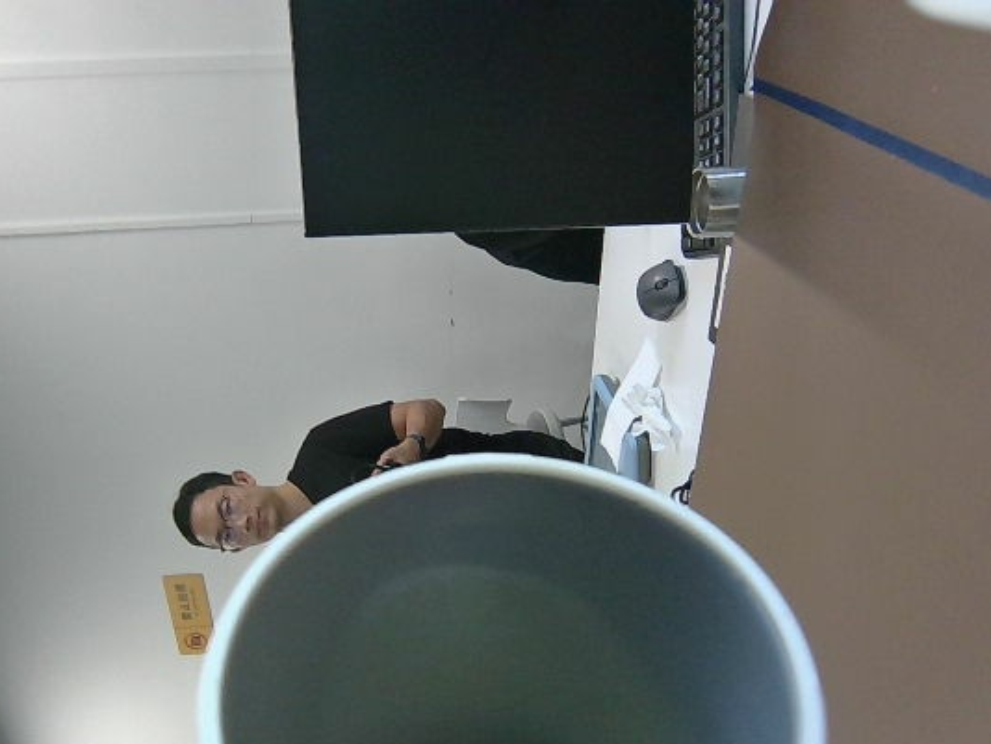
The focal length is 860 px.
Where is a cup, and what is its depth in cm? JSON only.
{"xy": [481, 626], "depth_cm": 14.9}
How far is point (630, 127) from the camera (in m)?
0.689
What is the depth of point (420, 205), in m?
0.687
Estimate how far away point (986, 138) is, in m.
0.413
